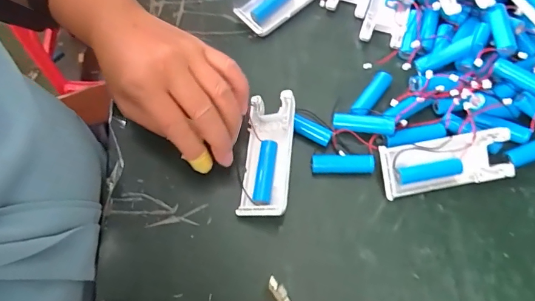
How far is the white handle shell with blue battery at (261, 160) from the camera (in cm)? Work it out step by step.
Edges: (283, 90), (265, 216)
Physical span ≈ 10.5 cm
Apparent span = √((283 − 265)² + (216 − 90)²) = 127 px
Focal length ≈ 390 px
Distance from the camera = focal length × physical span ÷ apparent span = 390 × 10.5 ÷ 127 = 32.2 cm
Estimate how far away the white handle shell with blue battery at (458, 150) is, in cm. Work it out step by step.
Edges: (383, 186), (514, 165)
Physical span ≈ 10.7 cm
Apparent span = √((514 − 383)² + (186 − 165)²) = 133 px
Distance from the camera = focal length × physical span ÷ apparent span = 390 × 10.7 ÷ 133 = 31.4 cm
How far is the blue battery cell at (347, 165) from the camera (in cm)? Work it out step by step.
Edges: (311, 163), (375, 163)
Physical span ≈ 5.3 cm
Apparent span = 375 − 311 = 64 px
Distance from the camera = focal length × physical span ÷ apparent span = 390 × 5.3 ÷ 64 = 32.3 cm
